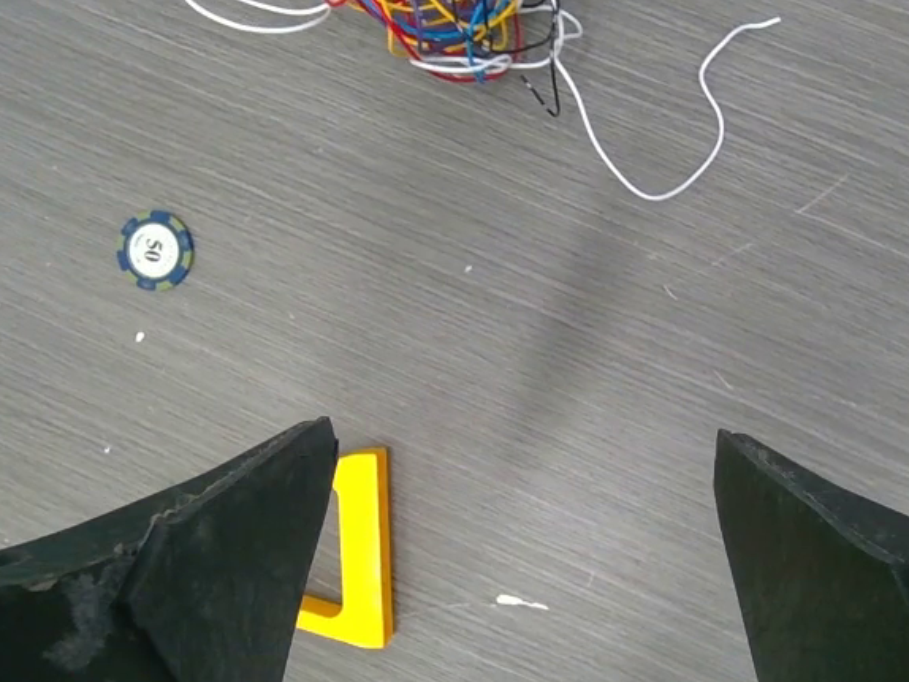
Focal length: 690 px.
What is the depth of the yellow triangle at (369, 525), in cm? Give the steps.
Actual size ≈ 9.3 cm
Edges: (341, 640), (387, 454)
Apparent size = √((387 - 341)² + (640 - 454)²) = 192 px
Distance from the camera = focal length · actual size / apparent size = 690 · 9.3 / 192 = 33.4 cm
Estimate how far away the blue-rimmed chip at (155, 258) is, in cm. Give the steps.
Actual size ≈ 4.0 cm
Edges: (155, 211), (155, 290)
Apparent size = 290 - 211 = 79 px
Distance from the camera = focal length · actual size / apparent size = 690 · 4.0 / 79 = 34.9 cm
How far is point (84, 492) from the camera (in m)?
0.357
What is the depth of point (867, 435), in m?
0.316
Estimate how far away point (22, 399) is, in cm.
35.7
